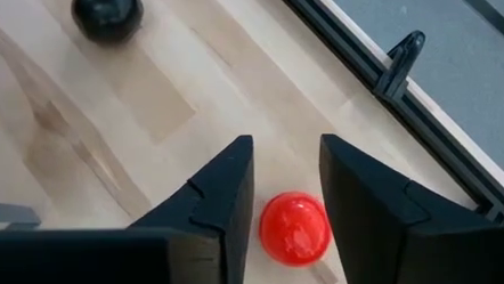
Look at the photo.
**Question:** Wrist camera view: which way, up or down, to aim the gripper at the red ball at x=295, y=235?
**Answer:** down

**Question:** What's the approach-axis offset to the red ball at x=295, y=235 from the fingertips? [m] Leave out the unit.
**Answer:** 0.119

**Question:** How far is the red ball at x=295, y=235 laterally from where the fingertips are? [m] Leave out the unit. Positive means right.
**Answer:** +0.016

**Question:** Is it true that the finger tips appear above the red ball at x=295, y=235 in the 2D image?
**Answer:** yes

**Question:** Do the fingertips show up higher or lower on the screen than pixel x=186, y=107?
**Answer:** lower

